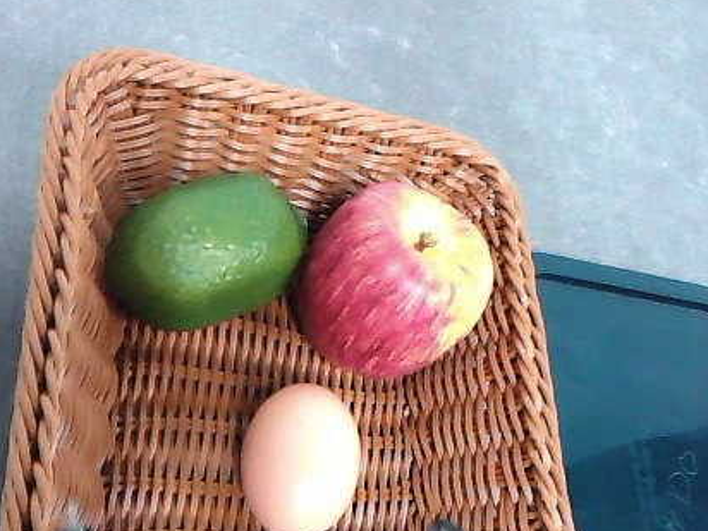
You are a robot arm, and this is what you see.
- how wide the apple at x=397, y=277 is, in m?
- 0.069 m.
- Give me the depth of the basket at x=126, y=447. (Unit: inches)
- 11.5 in.
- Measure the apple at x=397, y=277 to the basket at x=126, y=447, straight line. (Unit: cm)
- 11.9 cm.
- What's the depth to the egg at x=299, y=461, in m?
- 0.276 m.
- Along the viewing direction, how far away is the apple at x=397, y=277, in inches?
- 11.0 in.
